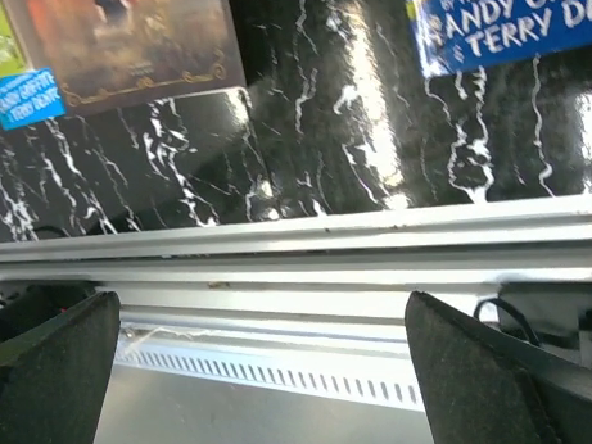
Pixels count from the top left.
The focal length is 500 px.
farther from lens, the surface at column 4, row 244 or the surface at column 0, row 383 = The surface at column 4, row 244.
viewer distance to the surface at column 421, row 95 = 28.7 cm.
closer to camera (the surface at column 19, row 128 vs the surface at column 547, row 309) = The surface at column 547, row 309.
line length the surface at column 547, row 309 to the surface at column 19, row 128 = 46.7 cm.
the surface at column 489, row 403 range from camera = 9.5 cm.
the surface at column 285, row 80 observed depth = 32.0 cm.
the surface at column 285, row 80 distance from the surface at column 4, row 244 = 45.2 cm.
